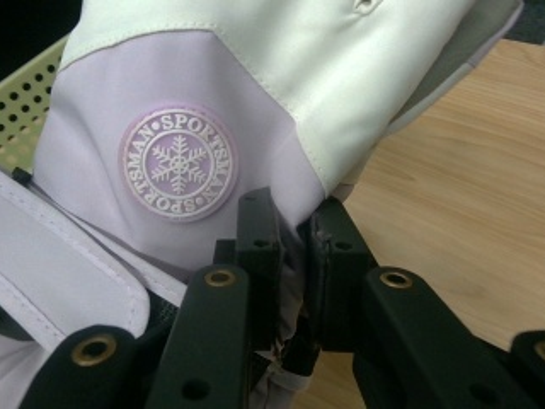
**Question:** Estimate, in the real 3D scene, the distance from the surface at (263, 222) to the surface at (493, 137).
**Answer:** Roughly 11.2 inches in a straight line.

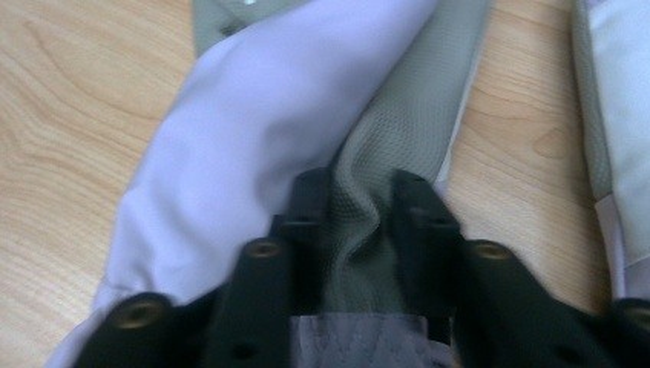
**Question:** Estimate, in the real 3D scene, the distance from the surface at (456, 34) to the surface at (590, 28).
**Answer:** Roughly 2.0 inches in a straight line.

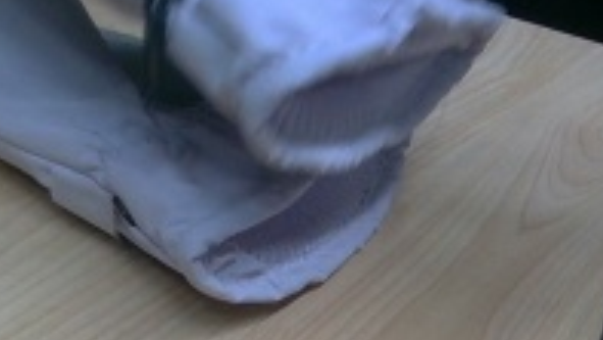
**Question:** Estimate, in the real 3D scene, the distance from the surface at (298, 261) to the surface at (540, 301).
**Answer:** Roughly 3.1 inches in a straight line.

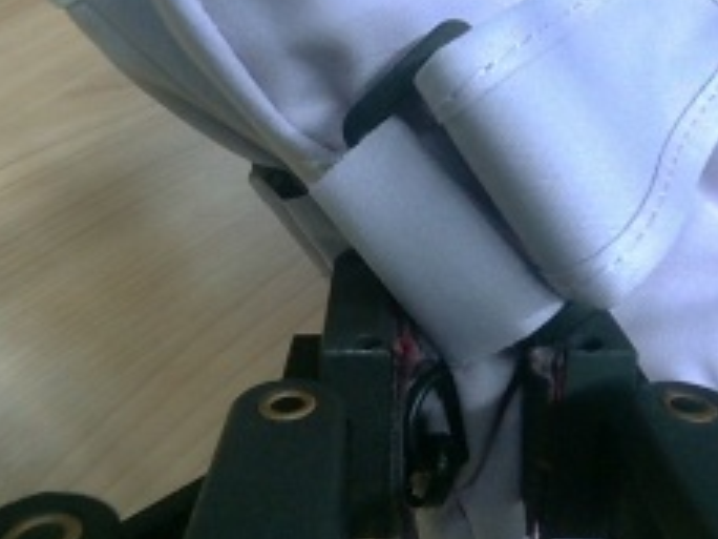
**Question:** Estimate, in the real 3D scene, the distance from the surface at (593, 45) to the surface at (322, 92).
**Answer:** Roughly 1.4 inches in a straight line.

